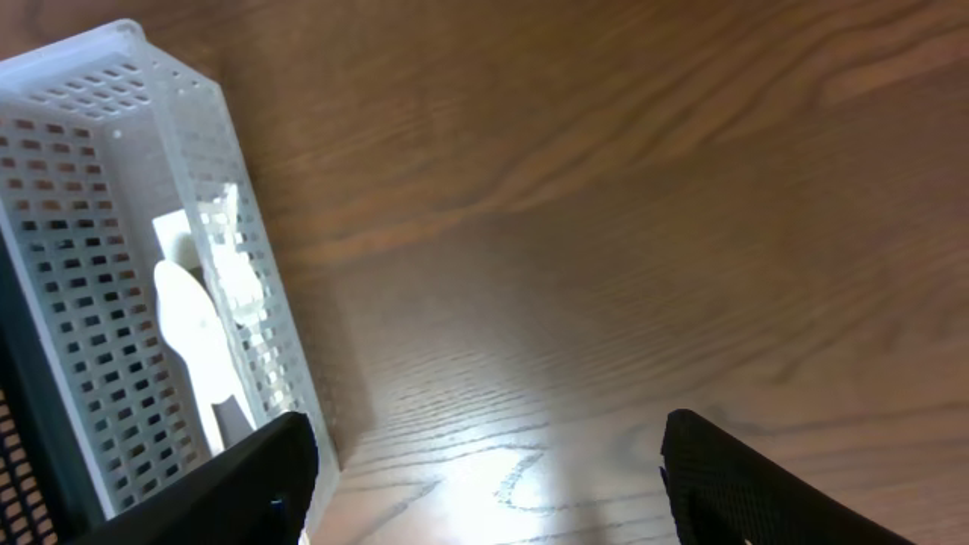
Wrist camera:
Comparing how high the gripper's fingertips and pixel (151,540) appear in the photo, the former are higher.
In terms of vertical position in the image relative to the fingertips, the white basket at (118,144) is further up.
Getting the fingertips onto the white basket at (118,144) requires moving 27.8 centimetres to the left, 0.4 centimetres up and 30.4 centimetres forward.
